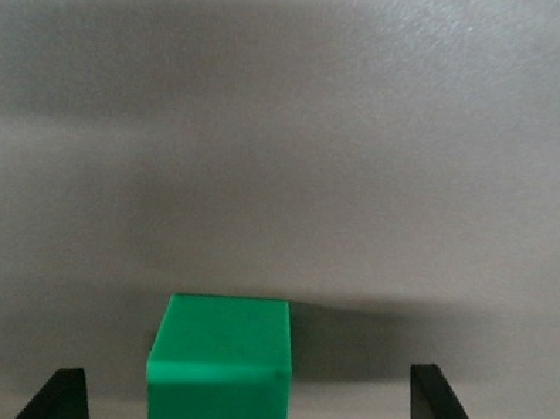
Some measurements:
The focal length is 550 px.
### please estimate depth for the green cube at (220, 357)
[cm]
About 13.8 cm.

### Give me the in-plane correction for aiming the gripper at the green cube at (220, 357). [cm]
Left by 0.6 cm; up by 1.7 cm.

